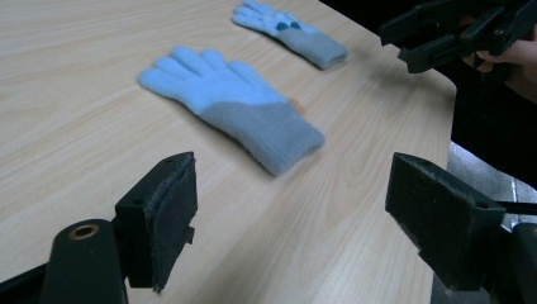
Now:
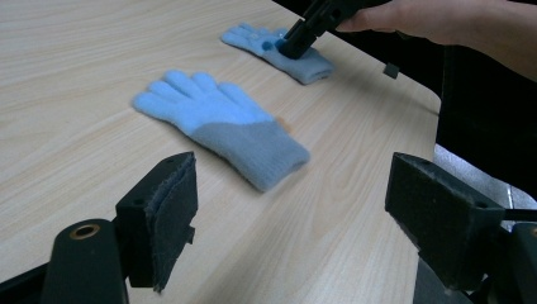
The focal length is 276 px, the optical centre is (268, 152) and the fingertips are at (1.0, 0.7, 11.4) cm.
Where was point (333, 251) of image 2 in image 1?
[349, 239]
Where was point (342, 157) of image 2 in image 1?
[357, 142]
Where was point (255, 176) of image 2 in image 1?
[268, 159]
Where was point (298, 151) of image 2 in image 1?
[312, 134]
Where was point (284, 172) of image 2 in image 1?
[298, 156]
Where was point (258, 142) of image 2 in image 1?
[270, 123]
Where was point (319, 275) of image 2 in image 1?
[335, 264]
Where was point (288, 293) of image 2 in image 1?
[303, 282]
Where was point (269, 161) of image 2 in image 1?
[282, 144]
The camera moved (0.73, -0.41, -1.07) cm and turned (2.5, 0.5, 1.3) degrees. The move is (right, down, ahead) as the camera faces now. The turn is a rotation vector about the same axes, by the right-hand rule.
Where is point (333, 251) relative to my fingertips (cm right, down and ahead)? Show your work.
Match in image 1: (349, 239)
Lens distortion: small
Without the rotation = (349, 239) rotated by (-2.5, -0.5, -1.3) degrees = (350, 250)
Shift in x = 350 − 333 = 17 px
Pixels from centre = 350 − 268 = 82 px
Depth = (focal length × move right − pixels from centre × move ahead) / shift = (276 × 0.73 − 82 × (-1.07)) / 17 = (201.48 − (-87.74)) / 17 = 289.22 / 17 = 17.0 cm
Right of the camera = (x − centre x) × depth / focal length = (333 − 268) × 17.0 / 276 = 4.0 cm
Down from the camera = (y − centre y) × depth / focal length = (251 − 152) × 17.0 / 276 = 6.1 cm
From the fingertips = (right, down, depth) − fingertips = (4.0, 6.1, 17.0) − (1.0, 0.7, 11.4) = (3.0, 5.4, 5.6) cm
Between the fingers? no
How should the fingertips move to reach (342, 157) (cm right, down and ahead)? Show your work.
Match in image 1: (357, 142)
Lens distortion: small
Without the rotation = (357, 142) rotated by (-2.5, -0.5, -1.3) degrees = (354, 152)
Shift in x = 354 − 342 = 12 px
Pixels from centre = 354 − 268 = 86 px
Depth = (focal length × move right − pixels from centre × move ahead) / shift = (276 × 0.73 − 86 × (-1.07)) / 12 = (201.48 − (-92.02)) / 12 = 293.5 / 12 = 24.5 cm
Right of the camera = (x − centre x) × depth / focal length = (342 − 268) × 24.5 / 276 = 6.6 cm
Down from the camera = (y − centre y) × depth / focal length = (157 − 152) × 24.5 / 276 = 0.4 cm
From the fingertips = (right, down, depth) − fingertips = (6.6, 0.4, 24.5) − (1.0, 0.7, 11.4) = (5.6, -0.3, 13.1) cm
Between the fingers? no
